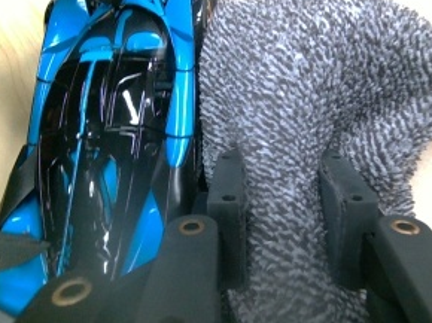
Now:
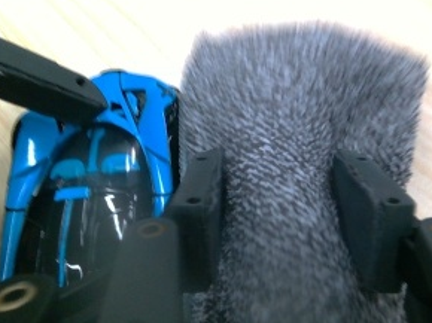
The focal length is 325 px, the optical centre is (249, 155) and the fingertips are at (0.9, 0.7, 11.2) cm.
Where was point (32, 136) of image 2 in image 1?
[63, 16]
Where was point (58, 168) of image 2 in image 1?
[86, 44]
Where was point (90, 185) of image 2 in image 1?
[113, 52]
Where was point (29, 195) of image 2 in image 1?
[56, 69]
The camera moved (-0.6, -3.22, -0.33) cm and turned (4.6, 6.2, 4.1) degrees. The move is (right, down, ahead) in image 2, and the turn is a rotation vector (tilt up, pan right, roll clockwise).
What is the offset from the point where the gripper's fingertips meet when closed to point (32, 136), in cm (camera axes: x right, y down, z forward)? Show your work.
Same point in image 1: (63, 16)
Lens distortion: small
Without the rotation = (63, 16) rotated by (-4.6, -6.2, -4.1) degrees = (10, 52)
Parallax in y = 52 - 136 = -84 px
Pixels from centre = 52 - 155 = -103 px
Depth = (focal length * move down - pixels from centre * move ahead) / parallax = (325 * (-3.22) - (-103) * (-0.33)) / (-84) = (-1046.5 - 33.99) / (-84) = -1080.49 / (-84) = 12.9 cm
Right of the camera = (x - centre x) * depth / focal length = (32 - 249) * 12.9 / 325 = -8.6 cm
Down from the camera = (y - centre y) * depth / focal length = (136 - 155) * 12.9 / 325 = -0.8 cm
From the fingertips = (right, down, depth) - fingertips = (-8.6, -0.8, 12.9) - (0.9, 0.7, 11.2) = (-9.5, -1.5, 1.7) cm
If I closed now, would that point be between the fingertips? no
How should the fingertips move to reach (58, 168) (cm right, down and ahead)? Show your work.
Same point in image 1: (86, 44)
Lens distortion: small
Without the rotation = (86, 44) rotated by (-4.6, -6.2, -4.1) degrees = (37, 80)
Parallax in y = 80 - 168 = -88 px
Pixels from centre = 80 - 155 = -75 px
Depth = (focal length * move down - pixels from centre * move ahead) / parallax = (325 * (-3.22) - (-75) * (-0.33)) / (-88) = (-1046.5 - 24.75) / (-88) = -1071.25 / (-88) = 12.2 cm
Right of the camera = (x - centre x) * depth / focal length = (58 - 249) * 12.2 / 325 = -7.2 cm
Down from the camera = (y - centre y) * depth / focal length = (168 - 155) * 12.2 / 325 = 0.5 cm
From the fingertips = (right, down, depth) - fingertips = (-7.2, 0.5, 12.2) - (0.9, 0.7, 11.2) = (-8.1, -0.2, 1.0) cm
If I closed now, would that point be between the fingertips? no
